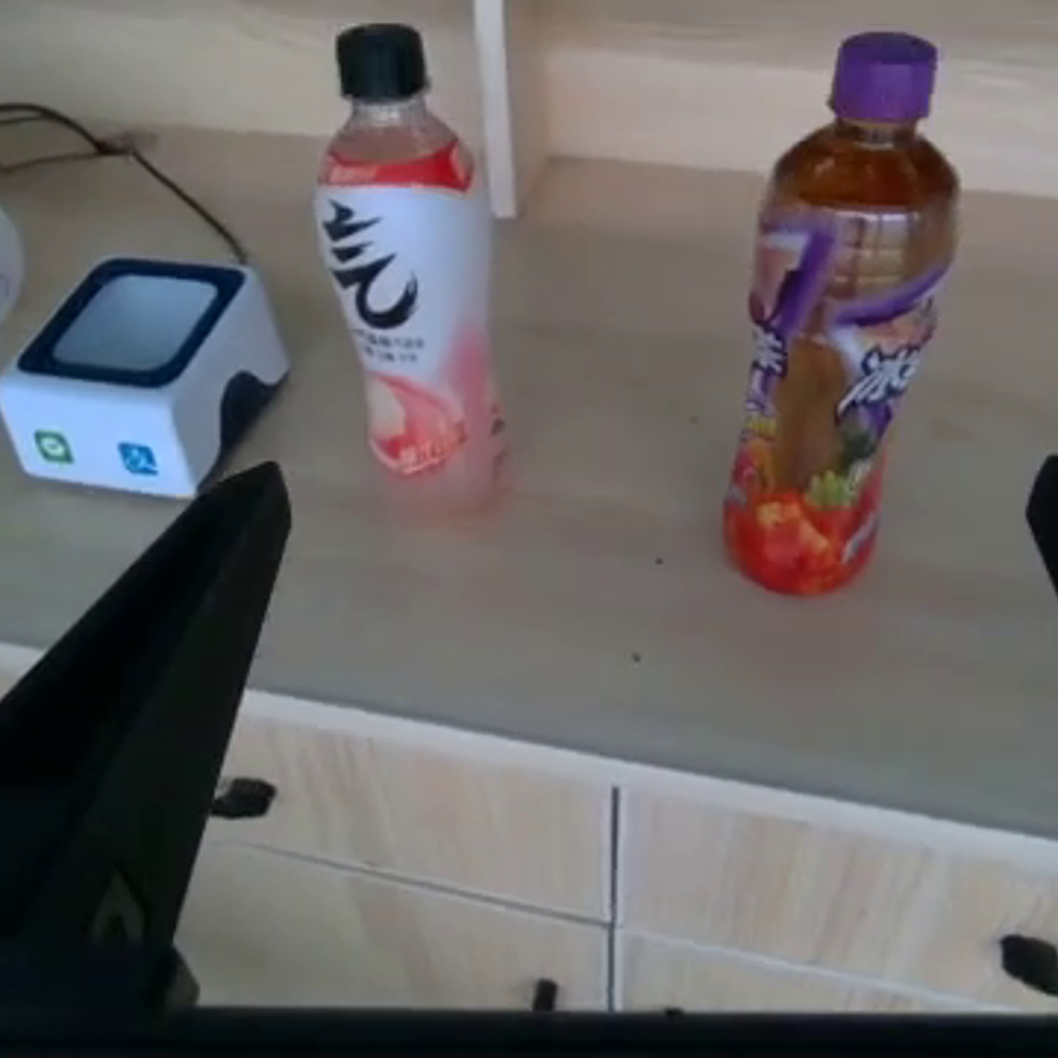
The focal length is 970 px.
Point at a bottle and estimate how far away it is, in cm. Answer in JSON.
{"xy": [856, 224], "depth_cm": 29.0}
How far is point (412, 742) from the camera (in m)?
0.382
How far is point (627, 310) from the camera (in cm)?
58.6
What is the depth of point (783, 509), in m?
0.383
